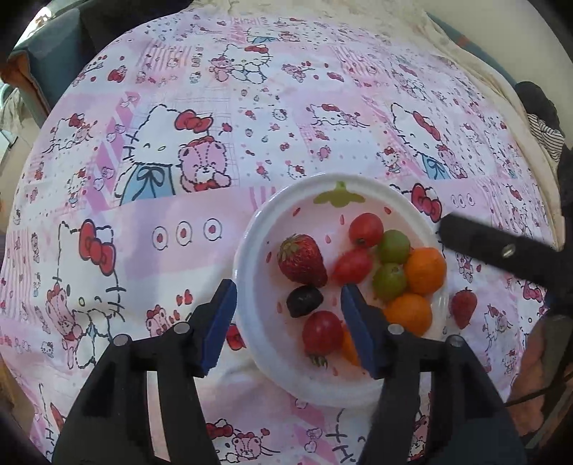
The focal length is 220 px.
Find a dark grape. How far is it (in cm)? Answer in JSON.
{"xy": [305, 300], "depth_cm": 15.1}
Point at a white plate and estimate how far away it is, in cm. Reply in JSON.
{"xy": [247, 247], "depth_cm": 15.3}
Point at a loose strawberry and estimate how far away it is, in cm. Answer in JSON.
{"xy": [464, 308], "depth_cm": 16.1}
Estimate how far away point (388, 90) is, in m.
0.28
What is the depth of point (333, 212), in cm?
19.8
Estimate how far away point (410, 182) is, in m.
0.21
